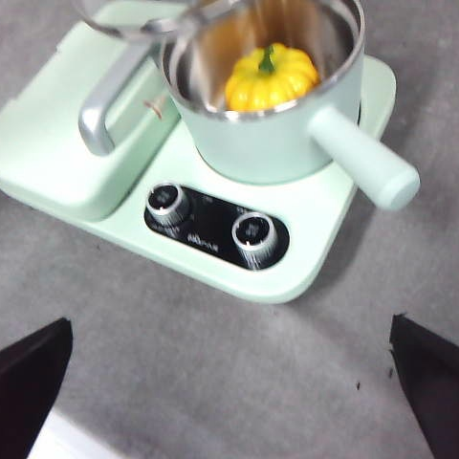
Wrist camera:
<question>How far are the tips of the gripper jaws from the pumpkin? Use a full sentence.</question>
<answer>The pumpkin is located 274 millimeters from the end effector's fingertips.</answer>
